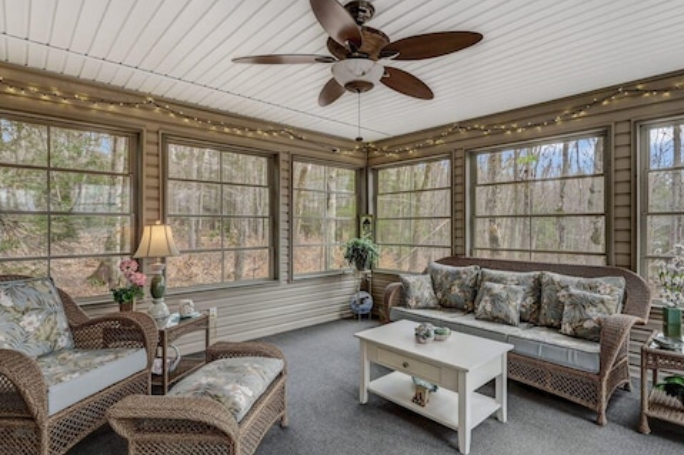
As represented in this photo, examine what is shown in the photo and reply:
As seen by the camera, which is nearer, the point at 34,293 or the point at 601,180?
the point at 34,293

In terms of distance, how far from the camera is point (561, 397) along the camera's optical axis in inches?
116

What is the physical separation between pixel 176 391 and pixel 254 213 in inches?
120

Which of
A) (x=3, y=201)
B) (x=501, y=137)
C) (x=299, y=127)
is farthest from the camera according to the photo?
(x=299, y=127)

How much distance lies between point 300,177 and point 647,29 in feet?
13.6

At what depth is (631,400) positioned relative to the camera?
292 centimetres

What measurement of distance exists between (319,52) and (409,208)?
3094 millimetres

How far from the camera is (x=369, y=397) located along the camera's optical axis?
321 centimetres

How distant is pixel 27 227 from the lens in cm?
376

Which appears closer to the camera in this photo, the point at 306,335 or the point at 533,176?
the point at 533,176

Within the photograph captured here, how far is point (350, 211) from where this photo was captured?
617 cm

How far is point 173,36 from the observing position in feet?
9.51

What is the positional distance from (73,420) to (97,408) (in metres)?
0.17

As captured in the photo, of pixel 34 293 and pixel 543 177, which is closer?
pixel 34 293

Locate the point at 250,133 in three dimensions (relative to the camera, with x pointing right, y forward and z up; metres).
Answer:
(-1.14, 4.99, 1.20)

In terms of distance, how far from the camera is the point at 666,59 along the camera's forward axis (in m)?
2.91

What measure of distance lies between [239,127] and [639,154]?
14.4ft

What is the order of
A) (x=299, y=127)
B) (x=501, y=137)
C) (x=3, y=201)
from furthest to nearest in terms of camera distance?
(x=299, y=127), (x=501, y=137), (x=3, y=201)

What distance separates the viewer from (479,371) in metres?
2.53

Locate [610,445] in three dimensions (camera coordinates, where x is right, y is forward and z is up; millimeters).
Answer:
(1753, 2365, -1422)

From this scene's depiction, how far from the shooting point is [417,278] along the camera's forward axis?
14.4 feet

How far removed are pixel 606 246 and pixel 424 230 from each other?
7.64 ft

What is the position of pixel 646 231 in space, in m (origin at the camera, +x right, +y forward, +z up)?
(2.93, 3.42, -0.04)
